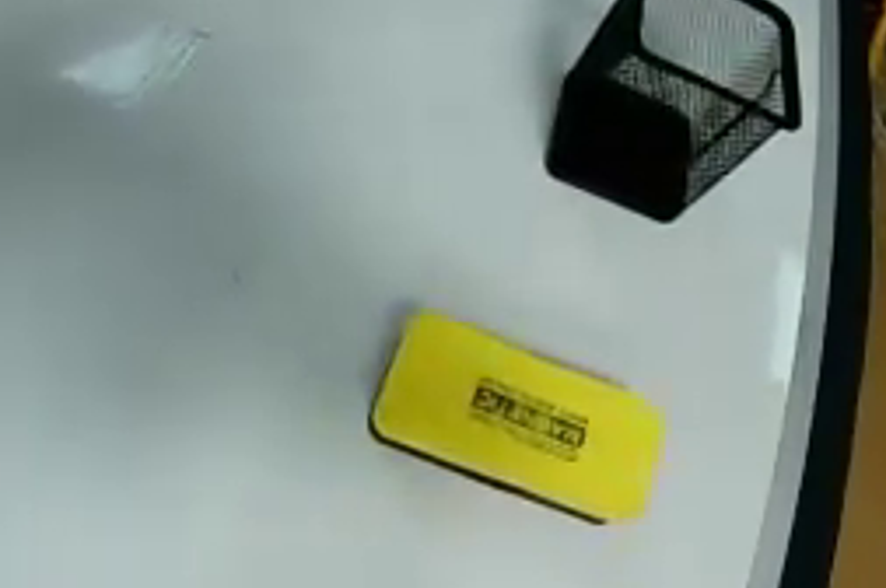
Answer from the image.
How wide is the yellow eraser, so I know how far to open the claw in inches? about 2.0 inches
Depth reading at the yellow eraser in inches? about 10.6 inches
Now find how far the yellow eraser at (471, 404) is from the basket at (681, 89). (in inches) about 5.9 inches
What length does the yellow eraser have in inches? about 4.3 inches
